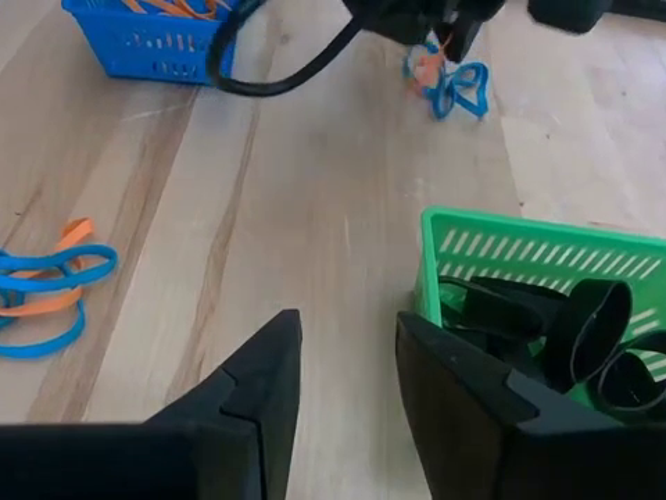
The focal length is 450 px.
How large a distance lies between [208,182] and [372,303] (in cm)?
12.7

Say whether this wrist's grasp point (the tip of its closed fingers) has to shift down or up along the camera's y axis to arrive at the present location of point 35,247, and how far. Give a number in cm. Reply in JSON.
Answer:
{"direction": "up", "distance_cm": 2.0}

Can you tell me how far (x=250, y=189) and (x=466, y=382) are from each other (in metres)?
0.23

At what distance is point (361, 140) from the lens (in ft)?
1.07

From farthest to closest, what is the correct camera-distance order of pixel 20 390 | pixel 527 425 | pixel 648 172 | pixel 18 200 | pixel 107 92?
1. pixel 648 172
2. pixel 107 92
3. pixel 18 200
4. pixel 20 390
5. pixel 527 425

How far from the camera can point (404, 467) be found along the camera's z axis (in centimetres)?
20.7

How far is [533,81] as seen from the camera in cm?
40.5

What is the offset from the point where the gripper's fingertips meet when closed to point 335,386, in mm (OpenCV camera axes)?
(-4, 48, 113)

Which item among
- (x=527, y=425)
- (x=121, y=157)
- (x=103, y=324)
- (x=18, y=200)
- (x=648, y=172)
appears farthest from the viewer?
(x=648, y=172)

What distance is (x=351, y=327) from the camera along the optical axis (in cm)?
24.2

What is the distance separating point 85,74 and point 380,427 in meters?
0.31

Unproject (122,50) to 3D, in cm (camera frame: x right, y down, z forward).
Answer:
(-14.3, -13.5, 29.6)

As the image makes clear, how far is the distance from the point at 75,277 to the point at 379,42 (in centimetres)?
31.9

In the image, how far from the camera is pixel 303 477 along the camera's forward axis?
0.20m

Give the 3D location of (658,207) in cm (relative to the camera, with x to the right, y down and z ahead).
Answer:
(23.6, -3.1, 33.7)

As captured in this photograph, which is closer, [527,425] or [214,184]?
[527,425]

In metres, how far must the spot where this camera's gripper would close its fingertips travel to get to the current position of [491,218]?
0.14

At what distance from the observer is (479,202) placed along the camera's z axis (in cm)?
31.0

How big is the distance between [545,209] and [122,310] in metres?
0.28

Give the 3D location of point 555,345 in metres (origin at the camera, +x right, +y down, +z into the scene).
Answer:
(0.108, 0.046, 0.224)

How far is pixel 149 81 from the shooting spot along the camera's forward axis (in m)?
0.32

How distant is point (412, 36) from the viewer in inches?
9.39

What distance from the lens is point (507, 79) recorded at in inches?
15.75

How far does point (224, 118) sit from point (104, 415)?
20.7 centimetres

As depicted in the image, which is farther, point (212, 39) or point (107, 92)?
point (107, 92)

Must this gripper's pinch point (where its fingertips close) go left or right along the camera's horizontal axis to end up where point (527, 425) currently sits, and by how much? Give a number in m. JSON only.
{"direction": "right", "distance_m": 0.021}

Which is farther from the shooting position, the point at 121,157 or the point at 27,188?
the point at 121,157
